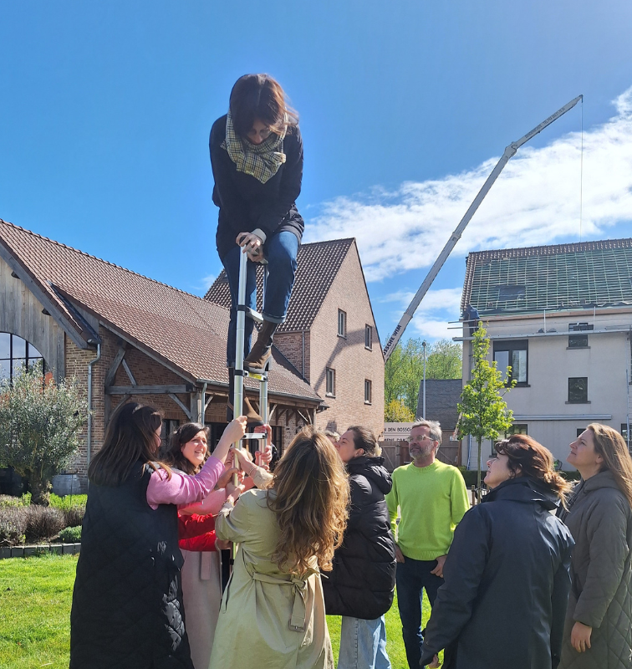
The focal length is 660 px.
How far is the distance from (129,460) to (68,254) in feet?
62.1

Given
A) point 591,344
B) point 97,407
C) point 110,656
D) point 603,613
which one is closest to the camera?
point 110,656

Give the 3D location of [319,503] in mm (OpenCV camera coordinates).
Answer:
(18, 806, 3148)

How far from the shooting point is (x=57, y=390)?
15281 millimetres

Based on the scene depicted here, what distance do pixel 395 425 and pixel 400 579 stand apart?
45.1 metres

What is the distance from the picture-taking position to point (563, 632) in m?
3.46

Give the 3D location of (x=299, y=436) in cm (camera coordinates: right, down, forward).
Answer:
(-8, 51, 329)

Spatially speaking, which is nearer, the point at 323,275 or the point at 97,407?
the point at 97,407

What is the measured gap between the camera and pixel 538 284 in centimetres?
3212

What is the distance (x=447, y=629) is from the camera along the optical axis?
3.23 m

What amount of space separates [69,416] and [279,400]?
7764 mm

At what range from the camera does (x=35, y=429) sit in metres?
14.4

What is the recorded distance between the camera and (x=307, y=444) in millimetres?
3229

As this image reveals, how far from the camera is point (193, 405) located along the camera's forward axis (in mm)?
16703

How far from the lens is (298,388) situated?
24.5m

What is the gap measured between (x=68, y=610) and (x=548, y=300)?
27550 millimetres

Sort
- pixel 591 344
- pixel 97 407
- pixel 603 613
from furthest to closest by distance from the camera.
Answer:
pixel 591 344 → pixel 97 407 → pixel 603 613

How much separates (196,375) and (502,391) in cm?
1780

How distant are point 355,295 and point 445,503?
2742cm

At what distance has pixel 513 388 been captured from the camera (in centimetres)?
2975

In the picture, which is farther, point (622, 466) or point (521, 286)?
point (521, 286)

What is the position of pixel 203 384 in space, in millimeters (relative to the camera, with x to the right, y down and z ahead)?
(-2805, 1241, 16422)

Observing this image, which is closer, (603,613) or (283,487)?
(283,487)
